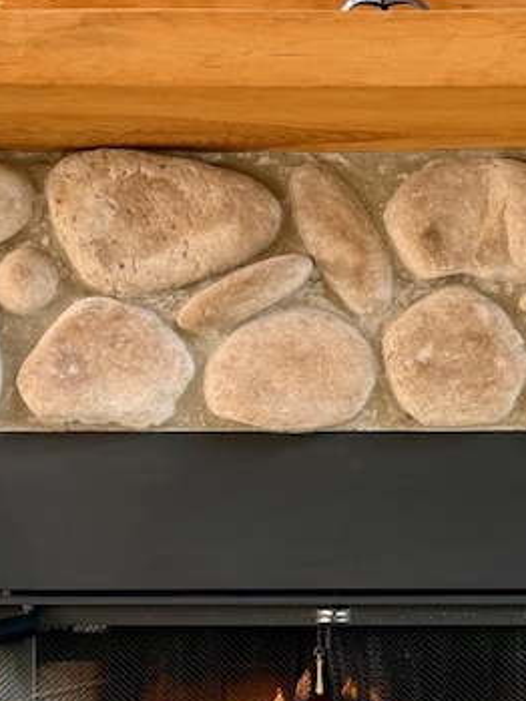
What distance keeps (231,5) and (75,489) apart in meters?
0.68

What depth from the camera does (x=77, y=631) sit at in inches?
79.3

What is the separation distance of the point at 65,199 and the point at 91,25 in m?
0.35

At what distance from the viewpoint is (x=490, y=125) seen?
1.83 m

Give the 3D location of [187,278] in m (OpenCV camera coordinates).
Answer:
(-0.10, -0.09, 1.92)

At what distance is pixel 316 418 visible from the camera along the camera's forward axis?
1917mm

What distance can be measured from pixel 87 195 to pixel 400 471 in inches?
21.6

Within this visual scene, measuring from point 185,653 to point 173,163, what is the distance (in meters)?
0.67

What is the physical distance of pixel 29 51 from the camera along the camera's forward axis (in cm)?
163

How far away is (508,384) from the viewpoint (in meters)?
1.91

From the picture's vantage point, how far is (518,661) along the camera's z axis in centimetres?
198

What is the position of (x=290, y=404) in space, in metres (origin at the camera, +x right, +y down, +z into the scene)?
(0.04, 0.07, 1.91)

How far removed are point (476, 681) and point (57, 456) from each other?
66 cm

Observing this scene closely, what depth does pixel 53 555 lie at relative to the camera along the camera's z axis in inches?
75.9

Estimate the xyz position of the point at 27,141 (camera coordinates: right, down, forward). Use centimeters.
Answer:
(-31, -27, 193)

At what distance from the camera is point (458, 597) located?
191cm

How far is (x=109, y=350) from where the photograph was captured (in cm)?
192

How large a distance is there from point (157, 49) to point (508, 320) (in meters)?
0.60
